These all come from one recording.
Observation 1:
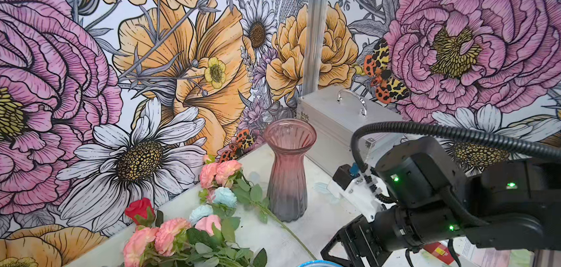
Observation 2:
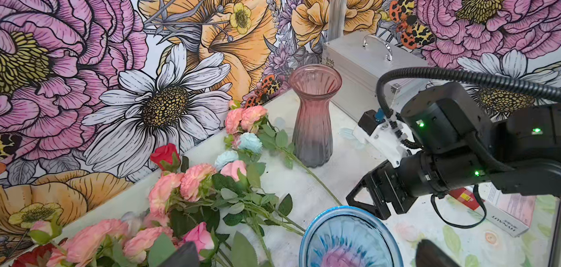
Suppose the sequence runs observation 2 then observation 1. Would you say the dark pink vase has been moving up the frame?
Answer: No.
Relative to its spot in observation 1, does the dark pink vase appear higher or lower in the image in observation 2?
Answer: Higher.
